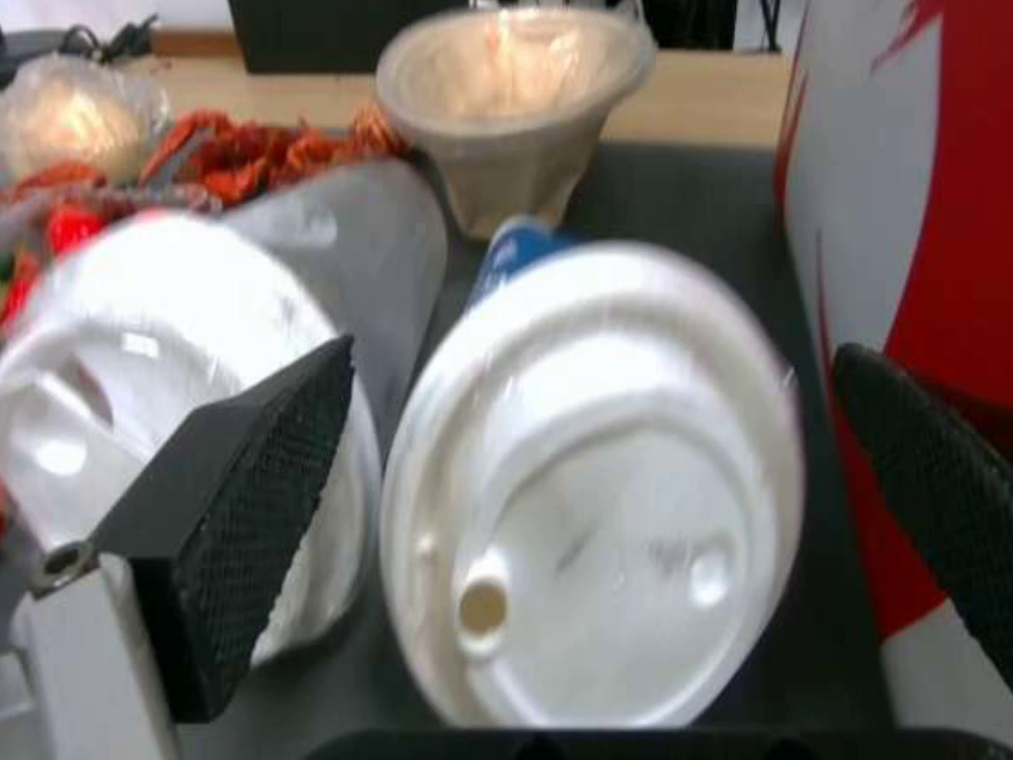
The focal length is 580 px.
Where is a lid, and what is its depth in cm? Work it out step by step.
Pixel: (595, 484)
Edge pixels: (385, 484), (803, 484)
Apparent size = 803 - 385 = 418 px
Physical size ~ 9.0 cm
Distance from the camera = focal length * physical size / apparent size = 580 * 9.0 / 418 = 12.5 cm
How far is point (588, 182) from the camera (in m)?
0.38
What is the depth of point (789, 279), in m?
0.29
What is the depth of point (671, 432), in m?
0.11
